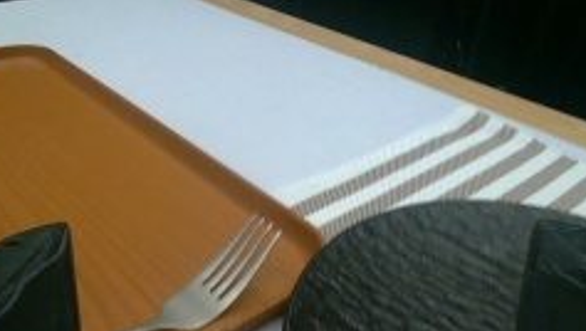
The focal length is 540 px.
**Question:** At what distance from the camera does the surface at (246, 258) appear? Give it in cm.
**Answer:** 25.9 centimetres

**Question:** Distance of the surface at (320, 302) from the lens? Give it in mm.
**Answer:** 213 millimetres

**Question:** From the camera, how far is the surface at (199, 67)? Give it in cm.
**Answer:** 48.3 centimetres

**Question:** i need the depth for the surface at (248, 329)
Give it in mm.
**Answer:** 219 millimetres

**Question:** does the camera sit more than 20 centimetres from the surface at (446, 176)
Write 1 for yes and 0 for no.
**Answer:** 1

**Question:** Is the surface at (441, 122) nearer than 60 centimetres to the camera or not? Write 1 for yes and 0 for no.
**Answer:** 1

